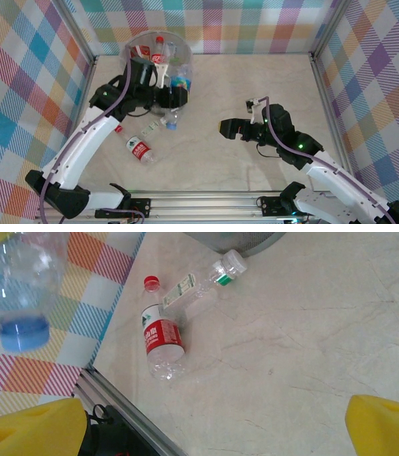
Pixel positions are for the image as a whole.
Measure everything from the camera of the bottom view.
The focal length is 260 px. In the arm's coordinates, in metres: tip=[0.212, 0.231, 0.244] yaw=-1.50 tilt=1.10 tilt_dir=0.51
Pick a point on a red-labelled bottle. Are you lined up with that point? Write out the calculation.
Red-labelled bottle: pixel (163, 340)
Going straight down, the gripper lands at: (371, 431)
Error right in the image: about -0.260 m
Error up in the image: about 0.145 m
Image right, in the arm's axes = (cos(yaw), sin(yaw)) = (cos(-1.50), sin(-1.50)) = (0.071, -0.997)
Image up, in the arm's axes = (-sin(yaw), cos(yaw)) = (0.997, 0.071)
Move = error right * image right + error up * image up = -0.260 * (0.071, -0.997) + 0.145 * (0.997, 0.071) = (0.126, 0.270) m
Goal = tip + move = (0.212, 0.231) + (0.126, 0.270) = (0.338, 0.501) m
Distance to move = sqrt(0.126^2 + 0.270^2) = 0.298 m
Lined up (within 0.02 m)? 0.298 >= 0.02, so no
